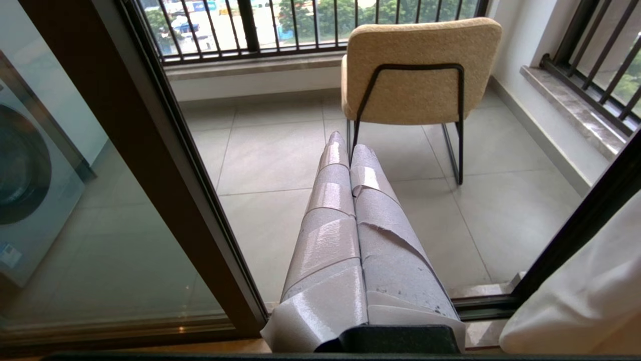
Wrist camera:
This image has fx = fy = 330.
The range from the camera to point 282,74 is 205.8 cm.
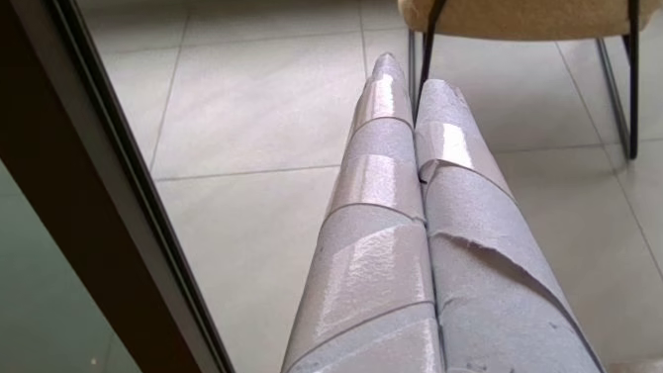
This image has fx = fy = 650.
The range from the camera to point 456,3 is 129.6 cm.
